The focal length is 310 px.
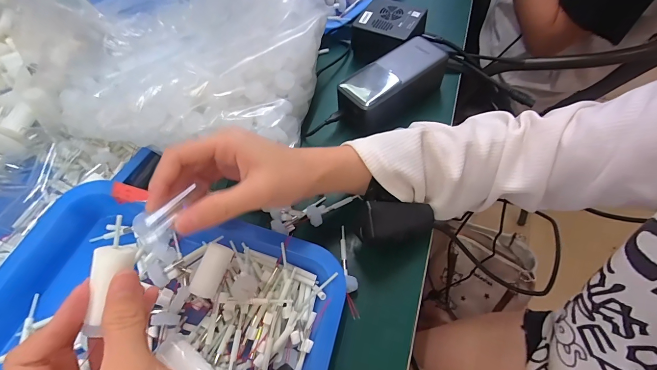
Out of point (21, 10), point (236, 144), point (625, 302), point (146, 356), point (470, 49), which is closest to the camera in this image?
point (146, 356)

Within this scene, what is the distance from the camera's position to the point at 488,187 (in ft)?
0.93

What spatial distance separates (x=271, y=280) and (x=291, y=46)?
0.784 feet

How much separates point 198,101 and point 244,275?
0.17 meters

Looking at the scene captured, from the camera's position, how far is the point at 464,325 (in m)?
0.44

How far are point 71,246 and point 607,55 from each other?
79.7 centimetres

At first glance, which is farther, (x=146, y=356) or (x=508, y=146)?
(x=508, y=146)

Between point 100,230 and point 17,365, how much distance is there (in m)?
0.16

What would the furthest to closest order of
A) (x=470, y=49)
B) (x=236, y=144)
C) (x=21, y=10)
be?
(x=470, y=49) → (x=21, y=10) → (x=236, y=144)

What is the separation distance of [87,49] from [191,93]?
170 millimetres

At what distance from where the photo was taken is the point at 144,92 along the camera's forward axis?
0.30m

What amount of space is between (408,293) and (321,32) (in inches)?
11.84

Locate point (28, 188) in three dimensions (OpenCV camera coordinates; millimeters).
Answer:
(-300, 4, 312)

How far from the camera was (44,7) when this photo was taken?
0.31 metres

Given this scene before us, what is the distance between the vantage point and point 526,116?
284mm

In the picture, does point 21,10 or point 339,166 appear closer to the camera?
point 339,166

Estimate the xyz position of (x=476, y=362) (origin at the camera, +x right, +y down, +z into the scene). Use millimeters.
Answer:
(191, 230, 403)

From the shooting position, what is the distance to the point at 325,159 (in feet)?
0.83

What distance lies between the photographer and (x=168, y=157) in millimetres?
210

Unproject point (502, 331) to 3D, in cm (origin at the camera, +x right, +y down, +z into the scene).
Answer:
(23.2, 19.6, 41.7)

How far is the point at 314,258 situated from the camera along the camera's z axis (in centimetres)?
26.7

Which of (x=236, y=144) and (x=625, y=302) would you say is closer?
(x=236, y=144)

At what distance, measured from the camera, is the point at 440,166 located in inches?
10.56
